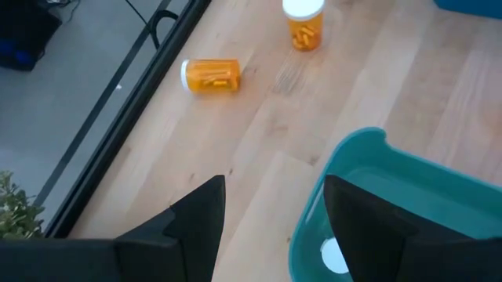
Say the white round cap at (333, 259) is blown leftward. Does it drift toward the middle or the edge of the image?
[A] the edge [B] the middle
B
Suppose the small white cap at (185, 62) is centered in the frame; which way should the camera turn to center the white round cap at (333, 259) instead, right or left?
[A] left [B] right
B
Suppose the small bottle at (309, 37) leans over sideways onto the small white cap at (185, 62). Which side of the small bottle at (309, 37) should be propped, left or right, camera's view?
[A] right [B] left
B
